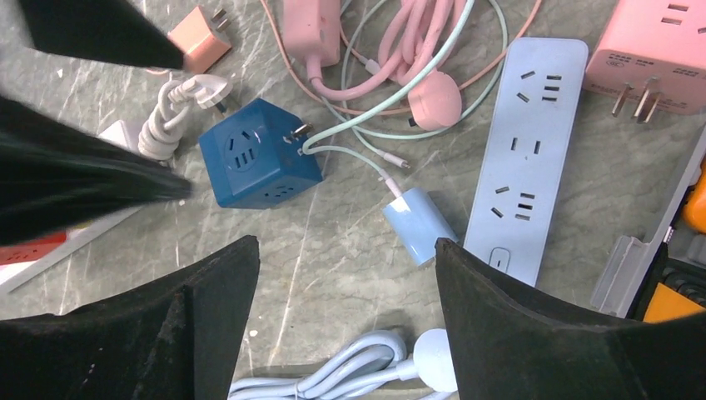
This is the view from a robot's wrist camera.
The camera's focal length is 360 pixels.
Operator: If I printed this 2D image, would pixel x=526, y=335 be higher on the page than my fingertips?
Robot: No.
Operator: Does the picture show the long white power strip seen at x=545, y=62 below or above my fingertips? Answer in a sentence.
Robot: The long white power strip seen at x=545, y=62 appears above the fingertips in the picture.
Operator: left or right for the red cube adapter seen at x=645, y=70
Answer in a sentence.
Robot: With respect to the fingers, the red cube adapter seen at x=645, y=70 is located on the right.
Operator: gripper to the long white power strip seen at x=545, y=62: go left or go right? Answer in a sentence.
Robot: To reach the long white power strip seen at x=545, y=62, the hand has to go right.
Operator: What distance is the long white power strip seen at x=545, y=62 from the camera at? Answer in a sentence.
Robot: The depth of the long white power strip seen at x=545, y=62 is 21.0 centimetres.
